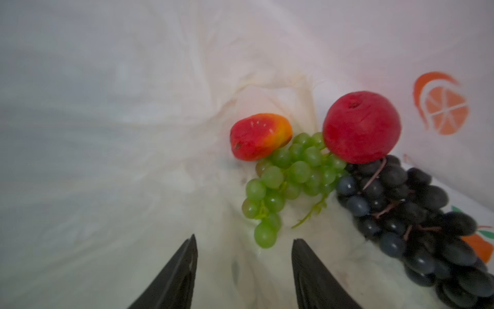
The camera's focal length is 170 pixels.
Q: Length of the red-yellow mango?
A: Approx. 6.5 cm.
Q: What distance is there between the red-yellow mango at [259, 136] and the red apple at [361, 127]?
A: Approx. 8.4 cm.
